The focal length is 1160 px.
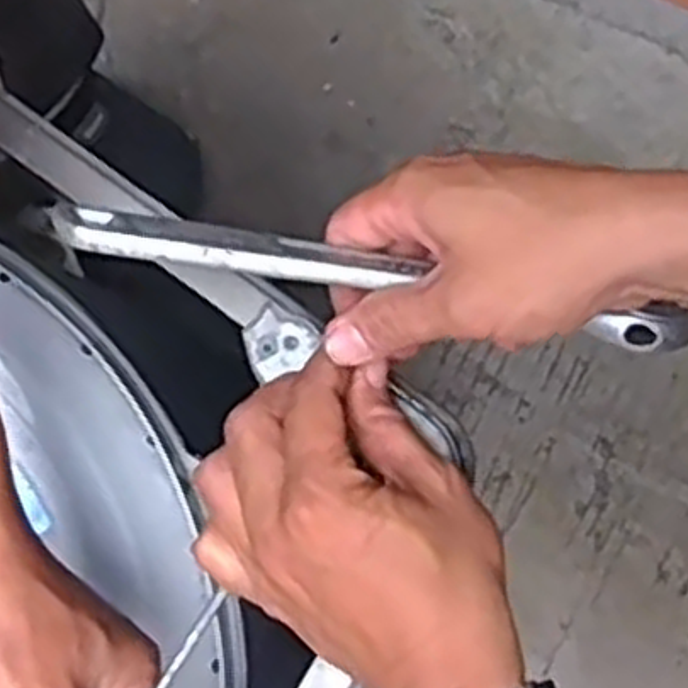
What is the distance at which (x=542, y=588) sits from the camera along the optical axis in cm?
123.1

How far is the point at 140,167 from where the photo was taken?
50.43 inches

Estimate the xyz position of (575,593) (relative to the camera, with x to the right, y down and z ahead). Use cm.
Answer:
(24.2, 25.8, 122.8)

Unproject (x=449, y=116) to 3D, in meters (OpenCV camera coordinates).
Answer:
(0.123, -0.266, 1.324)

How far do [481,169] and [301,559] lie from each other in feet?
0.489

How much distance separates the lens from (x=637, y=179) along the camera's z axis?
38.9 centimetres

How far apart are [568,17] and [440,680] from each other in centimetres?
108.1

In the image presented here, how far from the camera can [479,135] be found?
132.1 centimetres

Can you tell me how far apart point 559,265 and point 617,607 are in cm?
90.8

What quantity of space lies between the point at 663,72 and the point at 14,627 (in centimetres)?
109.6

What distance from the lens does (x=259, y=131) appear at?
4.408 ft

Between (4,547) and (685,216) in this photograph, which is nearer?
(685,216)

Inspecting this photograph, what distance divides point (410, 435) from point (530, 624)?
84.0cm

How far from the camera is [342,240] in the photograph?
447mm

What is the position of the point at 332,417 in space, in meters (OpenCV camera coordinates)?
(-0.004, 0.026, 0.422)

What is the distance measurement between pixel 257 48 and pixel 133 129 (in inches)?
7.18

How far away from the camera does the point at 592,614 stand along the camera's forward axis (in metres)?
1.222

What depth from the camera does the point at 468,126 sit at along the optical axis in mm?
1317

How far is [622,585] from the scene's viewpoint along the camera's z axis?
1224 mm
